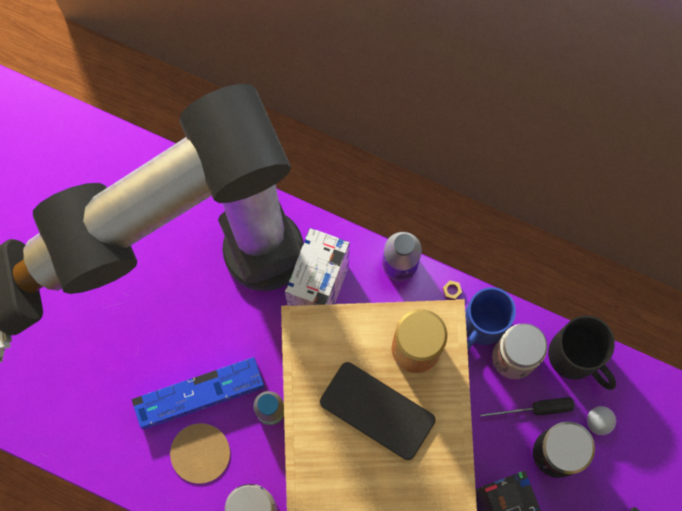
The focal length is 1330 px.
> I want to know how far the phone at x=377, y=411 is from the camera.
1.8 meters
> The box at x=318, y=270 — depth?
1.9 meters
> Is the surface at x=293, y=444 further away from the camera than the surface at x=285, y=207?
No
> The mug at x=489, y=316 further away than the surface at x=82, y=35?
No
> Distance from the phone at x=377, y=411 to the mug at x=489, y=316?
0.3 meters
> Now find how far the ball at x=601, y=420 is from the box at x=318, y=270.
0.5 meters
